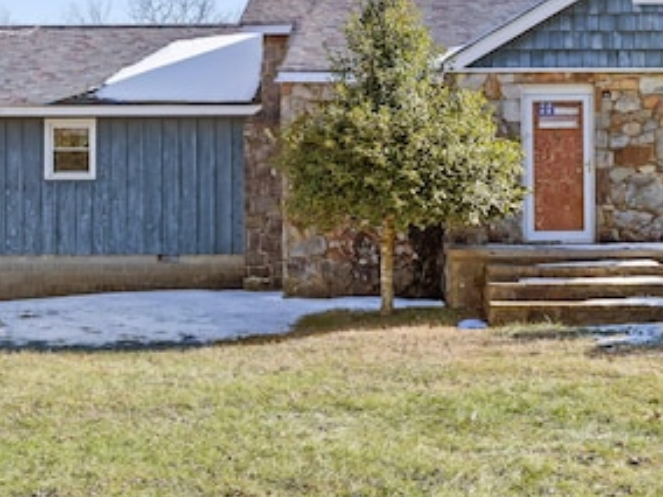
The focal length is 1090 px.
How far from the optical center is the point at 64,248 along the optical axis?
16.0 meters

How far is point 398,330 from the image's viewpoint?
35.6 feet

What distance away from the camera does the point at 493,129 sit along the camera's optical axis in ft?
39.1

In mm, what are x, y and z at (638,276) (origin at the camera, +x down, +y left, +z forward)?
(301, -3298, 11584)

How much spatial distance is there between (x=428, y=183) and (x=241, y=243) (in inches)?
198

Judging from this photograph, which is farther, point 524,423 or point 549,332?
point 549,332

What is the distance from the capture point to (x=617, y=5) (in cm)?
1298

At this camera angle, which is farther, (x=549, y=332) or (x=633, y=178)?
(x=633, y=178)

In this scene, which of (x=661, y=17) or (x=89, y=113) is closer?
(x=661, y=17)

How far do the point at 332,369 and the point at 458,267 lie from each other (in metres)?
3.96

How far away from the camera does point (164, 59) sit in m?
17.0

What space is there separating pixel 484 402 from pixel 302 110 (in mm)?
7068

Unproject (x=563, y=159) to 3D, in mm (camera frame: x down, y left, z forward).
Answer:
(-1091, -2861, 13228)

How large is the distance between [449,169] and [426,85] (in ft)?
3.58

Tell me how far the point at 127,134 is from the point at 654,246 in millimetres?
7665

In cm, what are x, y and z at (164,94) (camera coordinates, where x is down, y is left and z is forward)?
(-221, 238, 1565)

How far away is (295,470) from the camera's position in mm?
5531

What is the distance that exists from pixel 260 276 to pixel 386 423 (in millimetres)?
9045

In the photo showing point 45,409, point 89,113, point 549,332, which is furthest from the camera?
point 89,113

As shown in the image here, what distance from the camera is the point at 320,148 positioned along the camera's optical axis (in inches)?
457

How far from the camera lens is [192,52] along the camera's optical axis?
1721 cm

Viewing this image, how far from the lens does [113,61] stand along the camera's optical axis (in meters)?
17.0

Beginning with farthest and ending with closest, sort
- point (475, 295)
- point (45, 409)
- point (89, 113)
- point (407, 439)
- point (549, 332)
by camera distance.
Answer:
point (89, 113) → point (475, 295) → point (549, 332) → point (45, 409) → point (407, 439)
